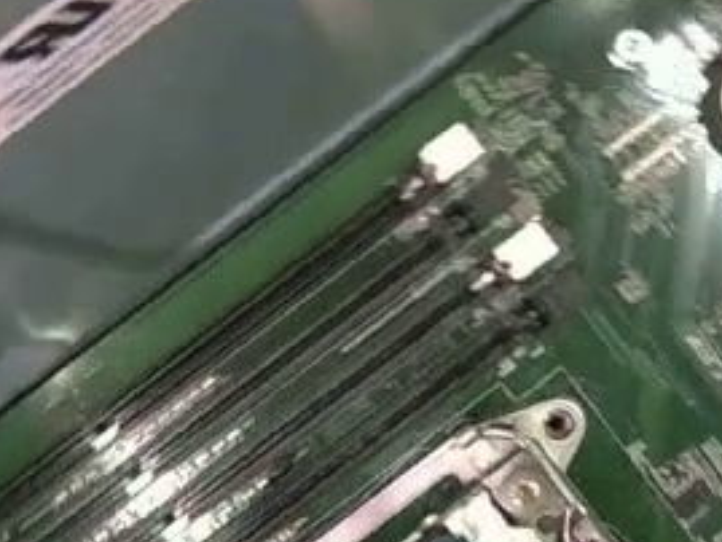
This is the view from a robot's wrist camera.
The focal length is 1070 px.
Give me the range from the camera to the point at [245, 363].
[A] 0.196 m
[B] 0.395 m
A
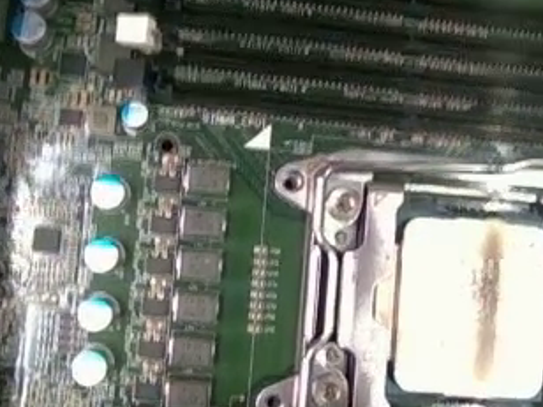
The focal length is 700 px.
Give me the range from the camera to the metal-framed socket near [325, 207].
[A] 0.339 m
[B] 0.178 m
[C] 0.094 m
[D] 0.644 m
B
